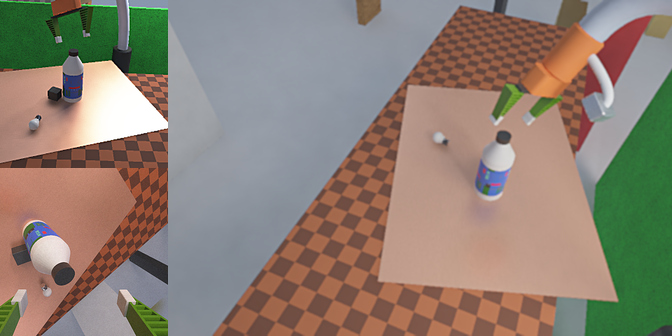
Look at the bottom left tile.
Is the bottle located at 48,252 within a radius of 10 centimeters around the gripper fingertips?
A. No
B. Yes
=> B
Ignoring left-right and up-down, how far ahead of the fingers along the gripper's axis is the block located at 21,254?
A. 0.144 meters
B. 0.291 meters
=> A
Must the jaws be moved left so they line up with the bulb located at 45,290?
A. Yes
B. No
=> A
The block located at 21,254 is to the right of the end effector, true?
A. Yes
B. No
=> B
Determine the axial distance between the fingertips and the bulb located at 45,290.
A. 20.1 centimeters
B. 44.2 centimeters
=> A
